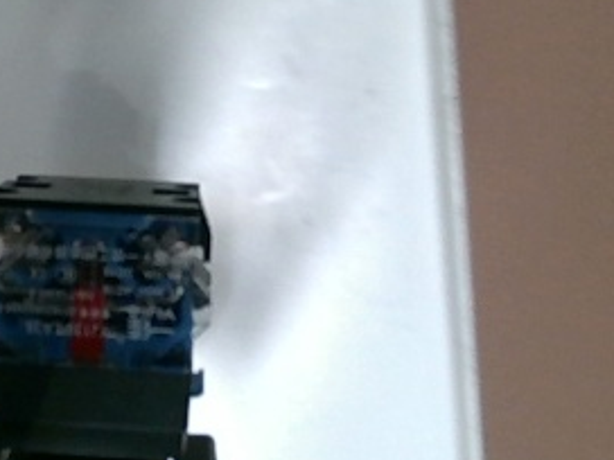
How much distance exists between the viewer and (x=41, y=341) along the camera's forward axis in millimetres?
126

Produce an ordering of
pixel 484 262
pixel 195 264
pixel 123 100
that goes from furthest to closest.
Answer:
pixel 484 262 → pixel 123 100 → pixel 195 264

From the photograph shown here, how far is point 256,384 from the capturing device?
0.680 ft

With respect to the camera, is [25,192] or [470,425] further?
[470,425]

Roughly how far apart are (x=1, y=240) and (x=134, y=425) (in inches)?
1.34

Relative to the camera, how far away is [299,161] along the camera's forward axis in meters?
0.20

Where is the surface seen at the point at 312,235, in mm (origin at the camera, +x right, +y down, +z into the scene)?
(1, 1, 203)

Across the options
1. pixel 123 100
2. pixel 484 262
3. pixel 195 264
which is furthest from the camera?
pixel 484 262

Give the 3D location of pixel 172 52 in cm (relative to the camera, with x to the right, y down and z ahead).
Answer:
(-3.0, -3.9, 18.9)

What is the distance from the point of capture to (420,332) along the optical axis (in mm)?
213

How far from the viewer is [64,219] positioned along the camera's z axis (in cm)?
12.7

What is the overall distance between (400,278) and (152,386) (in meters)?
0.09

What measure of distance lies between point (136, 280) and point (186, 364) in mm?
14

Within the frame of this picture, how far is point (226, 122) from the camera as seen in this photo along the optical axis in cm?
19.4

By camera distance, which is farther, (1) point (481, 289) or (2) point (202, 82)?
(1) point (481, 289)

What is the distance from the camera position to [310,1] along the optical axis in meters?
0.19

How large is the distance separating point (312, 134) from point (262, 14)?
0.03 metres

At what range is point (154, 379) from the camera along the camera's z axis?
0.13 m

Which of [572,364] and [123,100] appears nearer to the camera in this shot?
[123,100]

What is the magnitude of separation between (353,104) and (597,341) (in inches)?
8.57

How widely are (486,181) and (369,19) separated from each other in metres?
0.17

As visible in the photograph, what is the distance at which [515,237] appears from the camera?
0.36m

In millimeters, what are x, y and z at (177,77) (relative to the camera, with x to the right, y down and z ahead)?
(-29, -34, 190)
